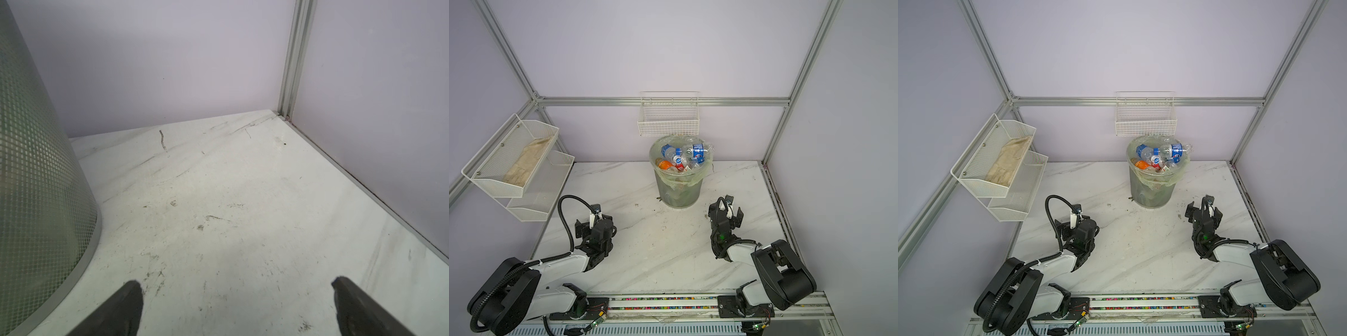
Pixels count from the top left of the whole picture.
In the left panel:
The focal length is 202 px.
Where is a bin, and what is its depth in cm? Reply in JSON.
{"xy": [13, 155], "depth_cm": 14.0}
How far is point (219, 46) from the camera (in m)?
0.42
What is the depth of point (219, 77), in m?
0.45
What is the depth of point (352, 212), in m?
0.29
